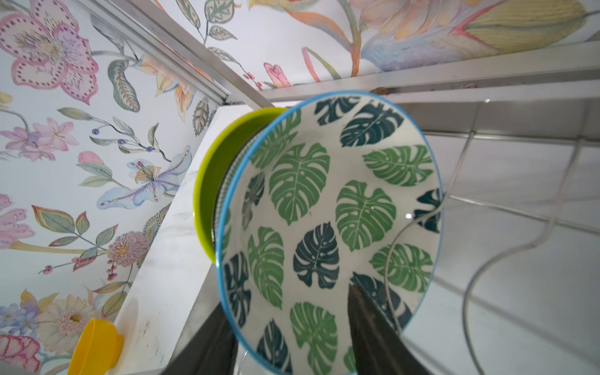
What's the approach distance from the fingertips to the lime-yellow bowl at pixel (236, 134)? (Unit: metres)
0.060 meters
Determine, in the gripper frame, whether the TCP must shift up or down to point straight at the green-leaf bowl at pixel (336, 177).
up
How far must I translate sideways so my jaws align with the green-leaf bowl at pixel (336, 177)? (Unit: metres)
0.030 meters to the right
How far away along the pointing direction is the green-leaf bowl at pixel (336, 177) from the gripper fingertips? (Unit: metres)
0.058 meters
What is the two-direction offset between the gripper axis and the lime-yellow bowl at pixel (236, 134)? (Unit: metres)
0.031 meters to the left; 0.053 meters up
